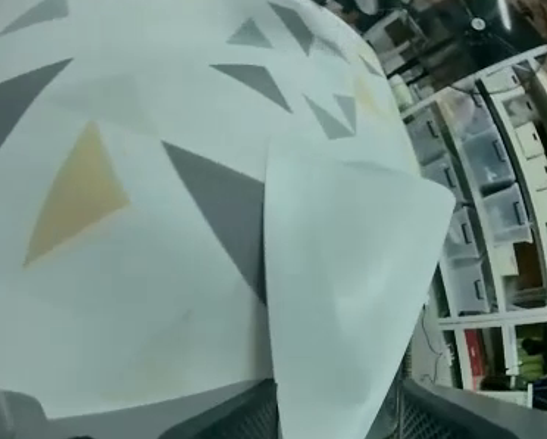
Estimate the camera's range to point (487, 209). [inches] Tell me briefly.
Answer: The range from the camera to point (487, 209) is 47.3 in.
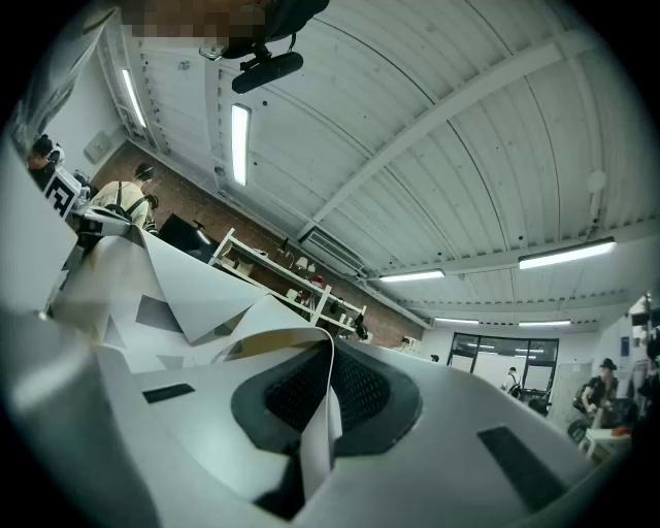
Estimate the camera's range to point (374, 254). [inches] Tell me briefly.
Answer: The range from the camera to point (374, 254) is 117.2 in.
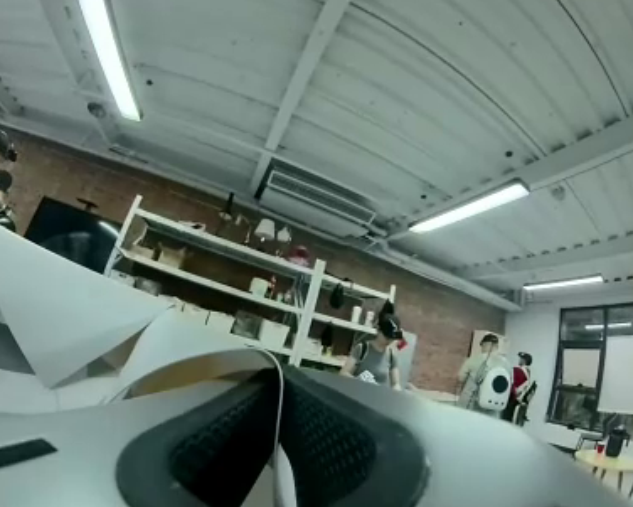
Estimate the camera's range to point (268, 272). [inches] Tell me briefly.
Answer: The range from the camera to point (268, 272) is 122.5 in.
